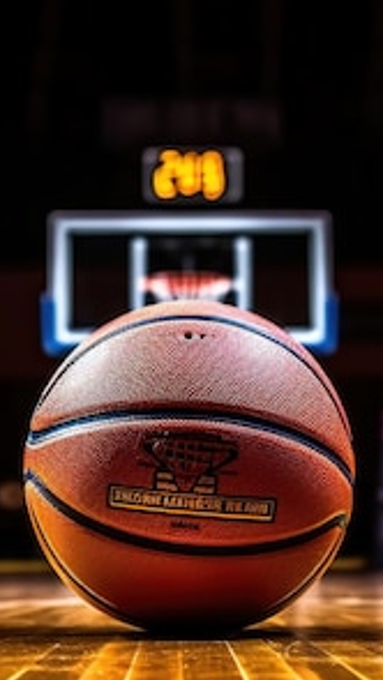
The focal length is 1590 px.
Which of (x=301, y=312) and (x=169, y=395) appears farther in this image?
(x=301, y=312)

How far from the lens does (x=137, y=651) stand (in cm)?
394

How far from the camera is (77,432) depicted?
3937 mm

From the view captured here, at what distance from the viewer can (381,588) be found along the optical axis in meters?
9.47

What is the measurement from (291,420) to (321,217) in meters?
9.65

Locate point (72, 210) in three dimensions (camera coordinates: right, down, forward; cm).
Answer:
(-133, -144, 1792)

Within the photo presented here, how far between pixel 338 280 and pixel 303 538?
13.7 metres

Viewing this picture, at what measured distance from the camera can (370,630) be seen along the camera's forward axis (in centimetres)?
497

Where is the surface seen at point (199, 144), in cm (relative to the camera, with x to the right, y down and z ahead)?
(9, -225, 1844)

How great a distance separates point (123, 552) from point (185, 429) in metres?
0.34

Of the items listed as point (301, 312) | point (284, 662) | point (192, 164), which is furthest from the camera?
point (301, 312)

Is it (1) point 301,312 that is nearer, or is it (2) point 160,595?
(2) point 160,595

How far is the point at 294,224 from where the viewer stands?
13.5 meters

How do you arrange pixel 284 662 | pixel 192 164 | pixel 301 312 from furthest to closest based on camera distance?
pixel 301 312 → pixel 192 164 → pixel 284 662

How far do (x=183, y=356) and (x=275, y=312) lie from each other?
12.6 m

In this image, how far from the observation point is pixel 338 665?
357 centimetres

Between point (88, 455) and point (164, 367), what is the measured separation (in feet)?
0.94

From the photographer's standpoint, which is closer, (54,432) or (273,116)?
(54,432)

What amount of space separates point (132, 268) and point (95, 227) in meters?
0.53

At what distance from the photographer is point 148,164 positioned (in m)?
13.9

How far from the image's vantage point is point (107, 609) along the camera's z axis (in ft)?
13.7

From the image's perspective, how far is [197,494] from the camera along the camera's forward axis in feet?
12.5

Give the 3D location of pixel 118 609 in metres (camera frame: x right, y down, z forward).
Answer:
(-0.19, 0.71, 4.14)
